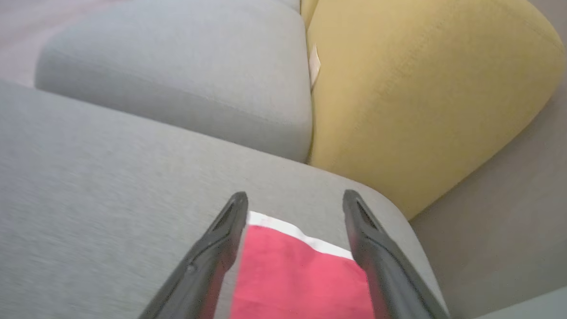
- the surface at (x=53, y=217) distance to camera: 0.19m
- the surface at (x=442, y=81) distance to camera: 0.35m
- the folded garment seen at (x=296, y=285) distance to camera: 0.17m
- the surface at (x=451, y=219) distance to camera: 0.51m
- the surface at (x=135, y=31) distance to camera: 0.53m
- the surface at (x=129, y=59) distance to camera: 0.47m
